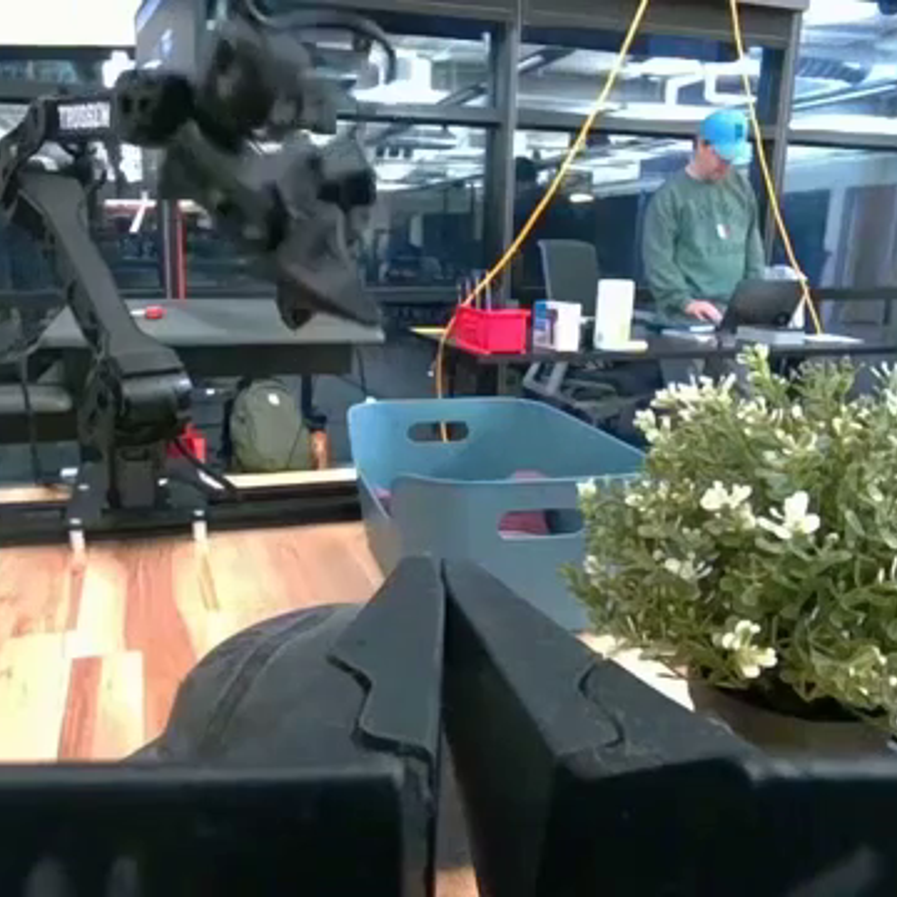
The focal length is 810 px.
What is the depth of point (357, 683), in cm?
6.9
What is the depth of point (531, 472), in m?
0.737
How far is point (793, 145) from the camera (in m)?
3.680
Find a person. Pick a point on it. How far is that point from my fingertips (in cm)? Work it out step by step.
Where the fingertips would meet: pixel (448, 586), depth ≈ 10.9 cm
Person: pixel (711, 213), depth ≈ 317.4 cm
Forward = object depth − fingertip depth = 317.4 − 10.9 = 306.5 cm
Right of the fingertips ≈ 133.6 cm
Down from the fingertips ≈ -95.0 cm
Distance = √(forward² + right² + down²) = √(306.5² + 133.6² + (-95.0)²) = 347.6 cm
